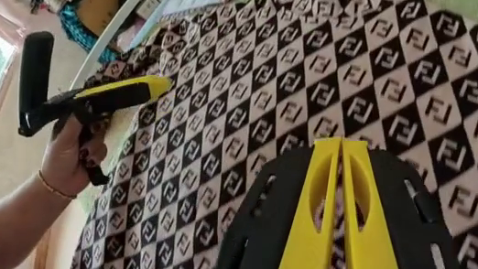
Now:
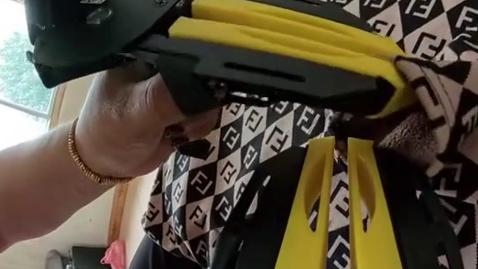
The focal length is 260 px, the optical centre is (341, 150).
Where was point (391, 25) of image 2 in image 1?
[240, 145]
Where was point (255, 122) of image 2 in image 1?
[152, 206]
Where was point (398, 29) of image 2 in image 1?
[244, 150]
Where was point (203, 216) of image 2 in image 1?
out of view
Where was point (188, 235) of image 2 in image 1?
out of view
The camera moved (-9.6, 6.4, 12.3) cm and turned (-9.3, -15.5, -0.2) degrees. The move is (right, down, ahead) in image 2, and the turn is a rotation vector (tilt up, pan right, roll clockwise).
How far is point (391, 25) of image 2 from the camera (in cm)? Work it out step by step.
Match in image 1: (240, 145)
Lens distortion: too large to triangulate
Depth ≈ 25.0 cm
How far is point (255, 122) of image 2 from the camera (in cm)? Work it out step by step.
Match in image 1: (152, 206)
Lens distortion: too large to triangulate
Depth ≈ 33.1 cm
